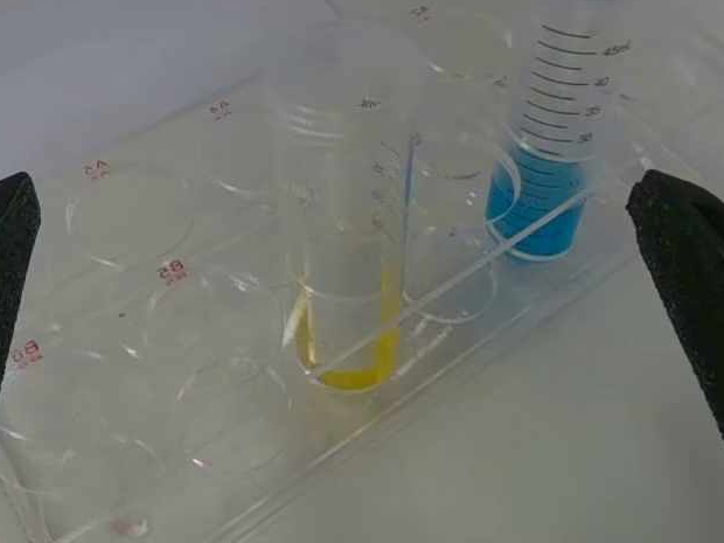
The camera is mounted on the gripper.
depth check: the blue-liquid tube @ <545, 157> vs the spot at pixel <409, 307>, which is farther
The spot at pixel <409, 307>.

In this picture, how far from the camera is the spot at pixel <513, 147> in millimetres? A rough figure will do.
It's about 208 mm away.

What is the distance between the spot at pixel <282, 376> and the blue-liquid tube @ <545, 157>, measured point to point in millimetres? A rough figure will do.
I get 104 mm.

